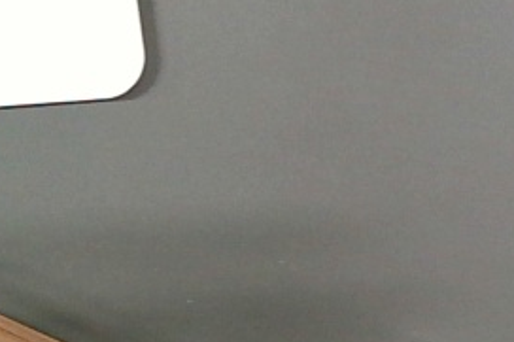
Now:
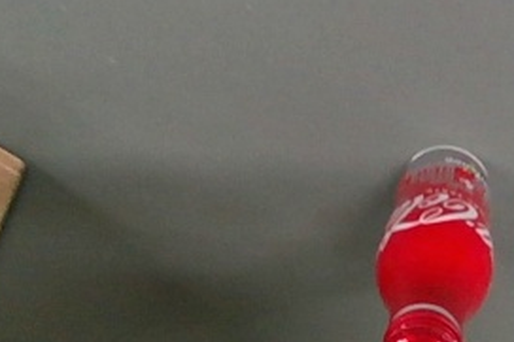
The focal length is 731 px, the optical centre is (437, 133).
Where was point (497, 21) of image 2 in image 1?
[447, 261]
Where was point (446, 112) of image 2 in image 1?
[417, 321]
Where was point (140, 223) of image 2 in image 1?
out of view
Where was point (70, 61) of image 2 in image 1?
[162, 304]
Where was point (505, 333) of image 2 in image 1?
out of view
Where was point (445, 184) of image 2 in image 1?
out of view
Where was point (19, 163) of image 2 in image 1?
out of view
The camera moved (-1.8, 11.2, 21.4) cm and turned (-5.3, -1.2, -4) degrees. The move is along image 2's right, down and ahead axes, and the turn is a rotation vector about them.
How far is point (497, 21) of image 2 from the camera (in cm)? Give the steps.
In image 1: (447, 261)
Lens distortion: small
Without the rotation = (447, 261) rotated by (5.3, 1.2, 4) degrees = (456, 193)
Shift in y = 193 - 21 = 172 px
Pixels from centre = 193 - 133 = 60 px
Depth = (focal length · move down - pixels from centre · move ahead) / shift = (731 · 11.2 - 60 · 21.4) / 172 = (8187.2 - 1284) / 172 = 6903.2 / 172 = 40.1 cm
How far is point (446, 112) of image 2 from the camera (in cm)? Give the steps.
In image 1: (417, 321)
Lens distortion: small
Without the rotation = (417, 321) rotated by (5.3, 1.2, 4) degrees = (422, 249)
Shift in y = 249 - 112 = 137 px
Pixels from centre = 249 - 133 = 116 px
Depth = (focal length · move down - pixels from centre · move ahead) / shift = (731 · 11.2 - 116 · 21.4) / 137 = (8187.2 - 2482.4) / 137 = 5704.8 / 137 = 41.6 cm
